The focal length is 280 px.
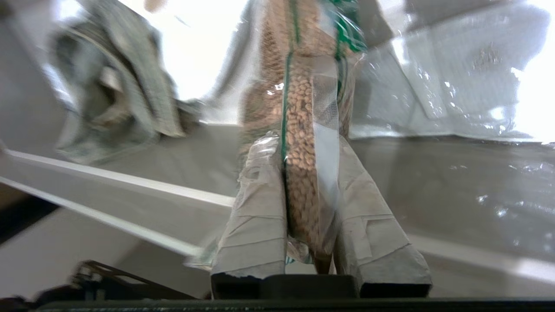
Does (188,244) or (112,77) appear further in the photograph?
(112,77)

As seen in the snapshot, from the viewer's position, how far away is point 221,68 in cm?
35.2

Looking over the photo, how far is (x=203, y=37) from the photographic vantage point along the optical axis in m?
0.335

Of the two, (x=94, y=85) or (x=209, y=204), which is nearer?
(x=209, y=204)

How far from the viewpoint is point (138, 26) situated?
368 mm

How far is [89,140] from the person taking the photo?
0.441m

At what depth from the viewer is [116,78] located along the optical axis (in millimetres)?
425

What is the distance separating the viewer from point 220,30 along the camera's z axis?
1.055 feet

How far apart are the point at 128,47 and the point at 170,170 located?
18.1 cm

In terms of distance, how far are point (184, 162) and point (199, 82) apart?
11.0 centimetres

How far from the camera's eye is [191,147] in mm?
411

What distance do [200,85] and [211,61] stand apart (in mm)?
43

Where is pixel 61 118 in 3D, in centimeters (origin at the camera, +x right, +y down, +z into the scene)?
(-55.5, -9.7, 70.5)

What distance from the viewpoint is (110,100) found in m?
0.445

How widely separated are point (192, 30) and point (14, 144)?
598mm

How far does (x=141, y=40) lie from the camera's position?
1.220 feet

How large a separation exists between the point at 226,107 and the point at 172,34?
12.9 centimetres

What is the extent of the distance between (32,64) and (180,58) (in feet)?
1.767

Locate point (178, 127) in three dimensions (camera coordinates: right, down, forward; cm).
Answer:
(-15.2, -4.5, 42.0)

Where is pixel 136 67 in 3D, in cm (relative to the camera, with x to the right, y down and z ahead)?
(-20.3, -12.8, 39.7)

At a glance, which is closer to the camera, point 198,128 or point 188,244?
point 188,244
